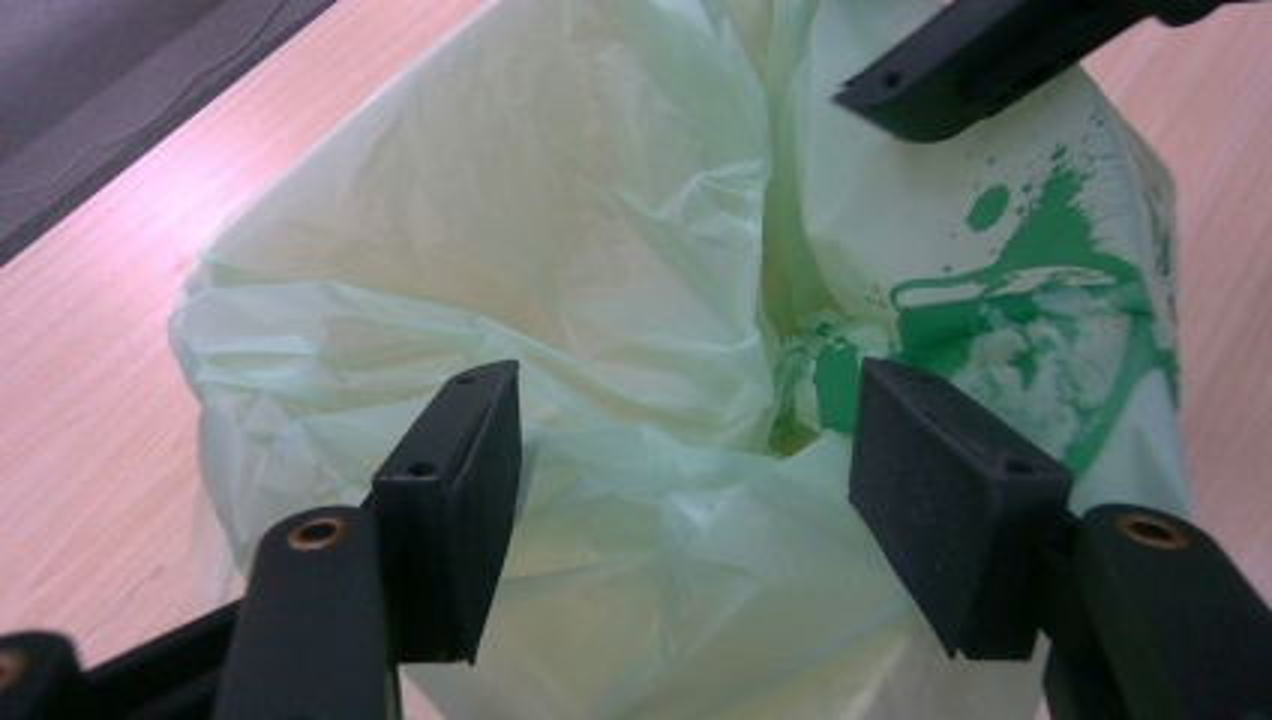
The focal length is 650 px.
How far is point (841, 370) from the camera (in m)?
0.13
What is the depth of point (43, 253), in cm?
34.1
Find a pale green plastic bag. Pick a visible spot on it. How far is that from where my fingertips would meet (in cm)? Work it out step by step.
Where the fingertips would meet: pixel (689, 403), depth ~ 11.4 cm
Pale green plastic bag: pixel (601, 205), depth ~ 17.3 cm
Forward = object depth - fingertip depth = 17.3 - 11.4 = 5.9 cm
Right of the fingertips ~ -1.8 cm
Down from the fingertips ~ -4.9 cm
Total distance = sqrt(forward**2 + right**2 + down**2) = sqrt(5.9**2 + (-1.8)**2 + (-4.9)**2) = 7.9 cm
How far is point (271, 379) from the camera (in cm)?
11.1
